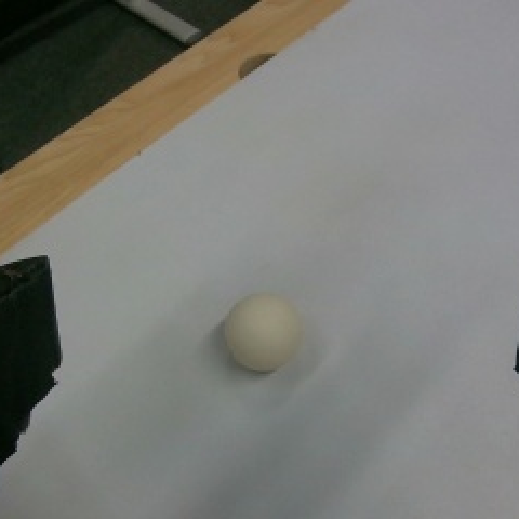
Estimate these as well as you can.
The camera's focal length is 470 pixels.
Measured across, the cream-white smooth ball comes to 4 centimeters.
